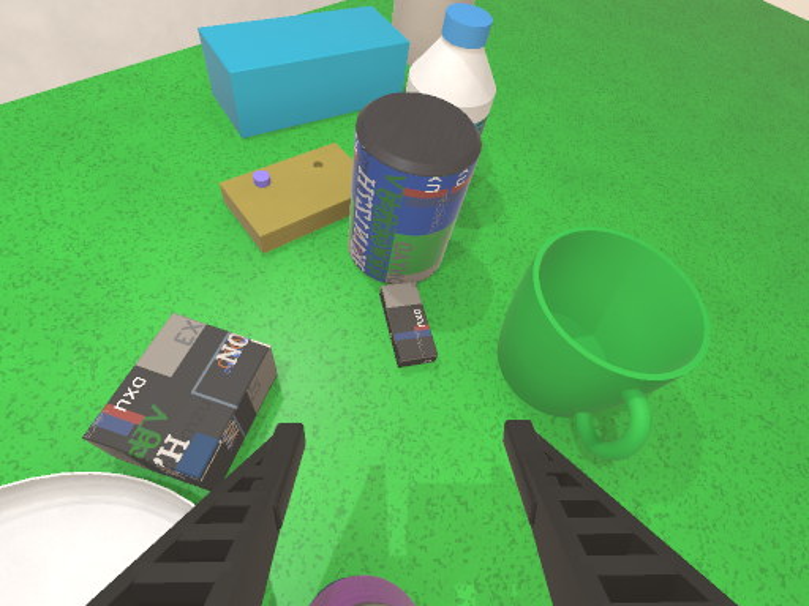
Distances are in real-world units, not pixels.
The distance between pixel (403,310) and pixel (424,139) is 110 millimetres.
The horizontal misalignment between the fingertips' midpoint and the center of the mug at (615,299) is 160 millimetres.
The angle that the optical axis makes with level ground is 56°.
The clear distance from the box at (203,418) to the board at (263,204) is 83 millimetres.
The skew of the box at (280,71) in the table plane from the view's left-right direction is 33°.
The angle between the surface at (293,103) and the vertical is 0°.
